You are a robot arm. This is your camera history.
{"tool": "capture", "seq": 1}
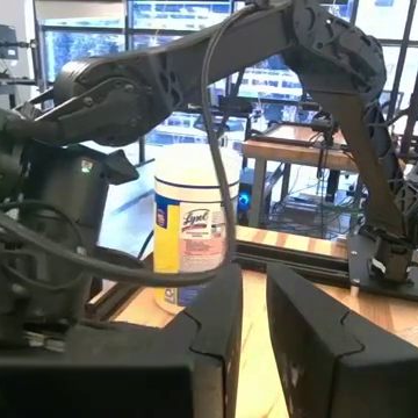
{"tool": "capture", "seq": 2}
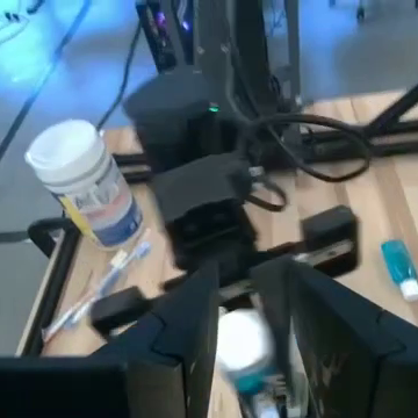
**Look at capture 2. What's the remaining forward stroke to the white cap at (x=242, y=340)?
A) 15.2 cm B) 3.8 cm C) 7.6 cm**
C

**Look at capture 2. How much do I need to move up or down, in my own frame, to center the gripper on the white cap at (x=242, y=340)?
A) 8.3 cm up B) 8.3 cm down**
B

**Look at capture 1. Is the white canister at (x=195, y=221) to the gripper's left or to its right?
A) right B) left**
B

